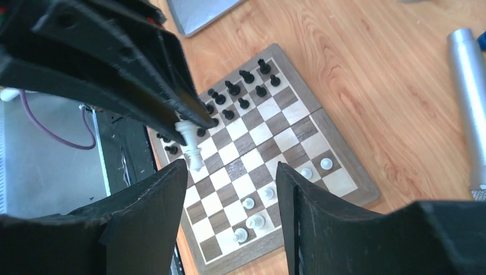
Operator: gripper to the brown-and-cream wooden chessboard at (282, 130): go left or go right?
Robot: right
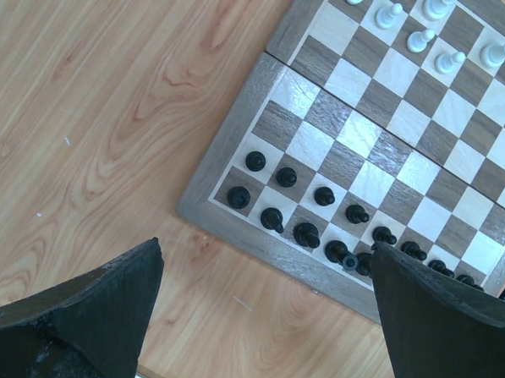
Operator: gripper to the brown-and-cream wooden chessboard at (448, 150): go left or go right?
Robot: right
